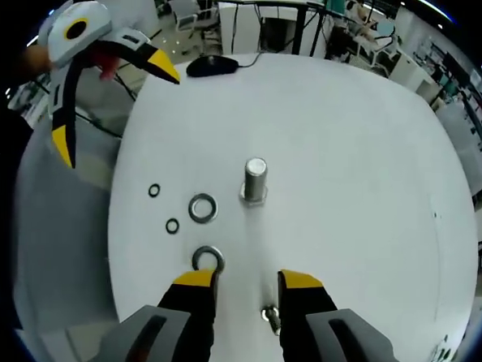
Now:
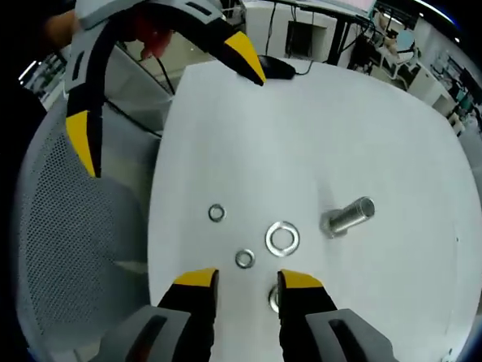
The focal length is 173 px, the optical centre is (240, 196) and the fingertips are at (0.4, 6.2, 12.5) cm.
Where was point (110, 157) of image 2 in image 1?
[80, 158]
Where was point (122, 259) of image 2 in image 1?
[92, 240]
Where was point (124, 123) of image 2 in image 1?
[91, 131]
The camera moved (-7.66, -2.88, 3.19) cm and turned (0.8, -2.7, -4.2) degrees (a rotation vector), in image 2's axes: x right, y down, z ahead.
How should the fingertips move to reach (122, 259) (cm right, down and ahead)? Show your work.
In image 1: (92, 240)
Lens distortion: too large to triangulate
Estimated depth ≈ 15.5 cm
Right of the camera ≈ -13.7 cm
Down from the camera ≈ 7.2 cm
Offset = (right, down, depth) − fingertips = (-13.7, 7.2, 15.5) − (0.4, 6.2, 12.5) = (-14.1, 1.0, 3.0) cm
Is that point where the fingertips would close? no
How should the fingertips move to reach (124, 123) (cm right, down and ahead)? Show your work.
In image 1: (91, 131)
Lens distortion: too large to triangulate
Estimated depth ≈ 17.5 cm
Right of the camera ≈ -15.4 cm
Down from the camera ≈ -9.7 cm
Offset = (right, down, depth) − fingertips = (-15.4, -9.7, 17.5) − (0.4, 6.2, 12.5) = (-15.8, -15.9, 5.0) cm
Is that point where the fingertips would close? no
